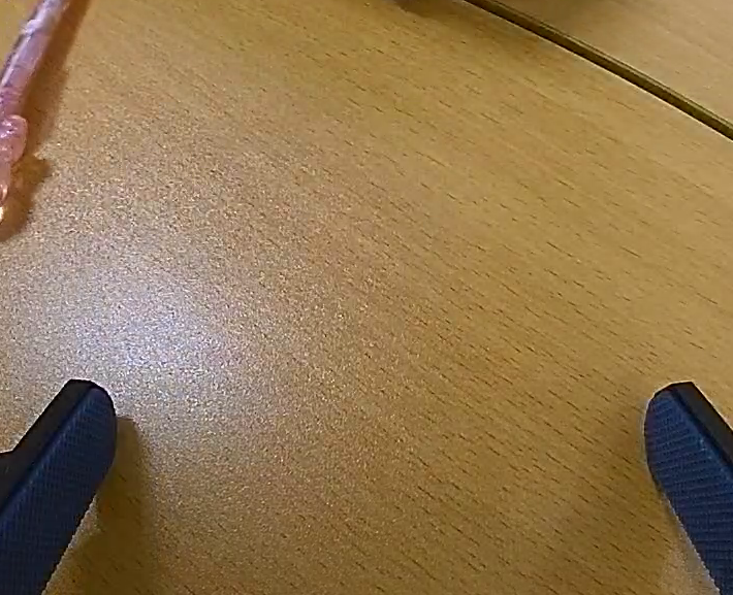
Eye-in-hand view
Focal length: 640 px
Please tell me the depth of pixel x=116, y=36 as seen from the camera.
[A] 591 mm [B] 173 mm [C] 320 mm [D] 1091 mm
[B] 173 mm

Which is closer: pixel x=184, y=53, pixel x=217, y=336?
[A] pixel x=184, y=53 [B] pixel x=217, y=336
[B] pixel x=217, y=336

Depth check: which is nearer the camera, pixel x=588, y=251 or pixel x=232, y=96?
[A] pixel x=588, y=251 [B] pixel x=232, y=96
[A] pixel x=588, y=251

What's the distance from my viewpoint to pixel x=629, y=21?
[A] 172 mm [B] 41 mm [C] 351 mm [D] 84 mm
[A] 172 mm

